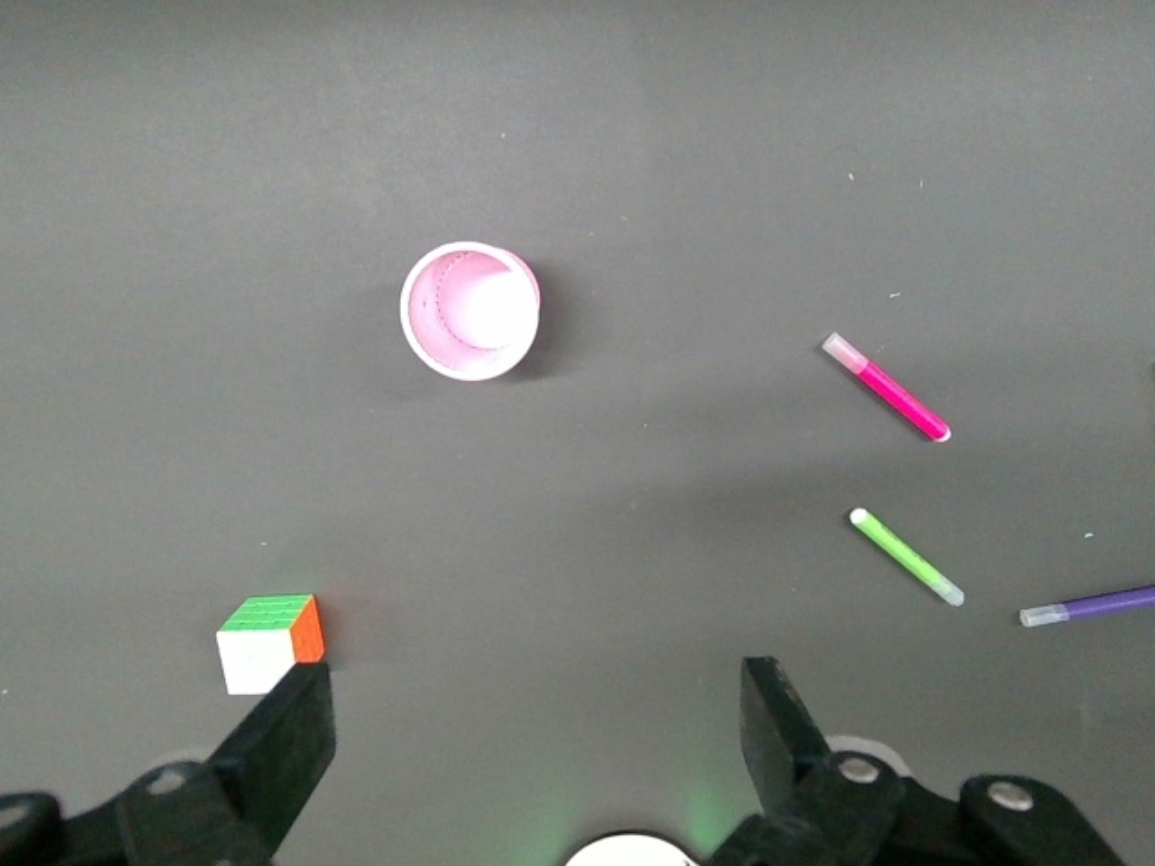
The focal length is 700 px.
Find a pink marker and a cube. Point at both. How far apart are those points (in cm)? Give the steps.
Pink marker: at (840, 350), depth ≈ 55.7 cm
Cube: at (271, 632), depth ≈ 56.6 cm
Difference across the image ≈ 51.2 cm
Depth difference = 56.6 − 55.7 = 0.9 cm
Straight-line distance = √(difference across the image² + depth difference²) = √(51.2² + 0.9²) = 51.2 cm
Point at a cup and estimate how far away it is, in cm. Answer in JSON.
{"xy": [471, 298], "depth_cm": 54.6}
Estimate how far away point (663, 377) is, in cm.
56.8
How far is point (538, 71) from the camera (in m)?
0.505
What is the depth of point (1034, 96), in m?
0.510
